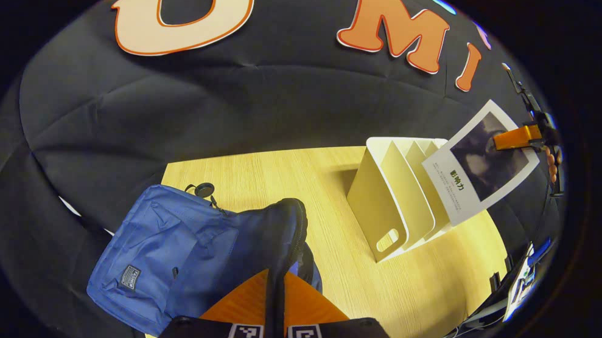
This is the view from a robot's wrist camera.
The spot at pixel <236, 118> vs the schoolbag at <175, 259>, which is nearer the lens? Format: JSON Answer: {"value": "schoolbag at <175, 259>"}
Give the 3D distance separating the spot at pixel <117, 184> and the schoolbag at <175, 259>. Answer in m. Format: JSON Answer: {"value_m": 0.415}
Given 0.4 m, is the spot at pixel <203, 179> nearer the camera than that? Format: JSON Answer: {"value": false}
